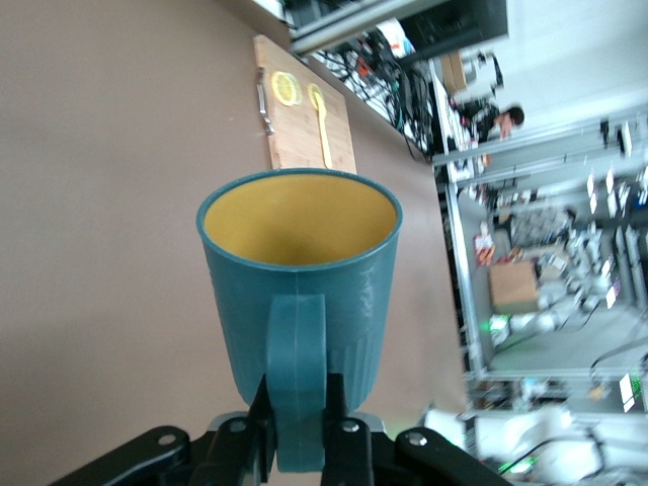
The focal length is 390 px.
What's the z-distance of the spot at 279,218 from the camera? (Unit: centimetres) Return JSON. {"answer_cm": 18.7}
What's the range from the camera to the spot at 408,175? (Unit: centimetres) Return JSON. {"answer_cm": 141.1}
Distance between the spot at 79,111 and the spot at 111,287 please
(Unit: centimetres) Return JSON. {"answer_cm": 17.1}
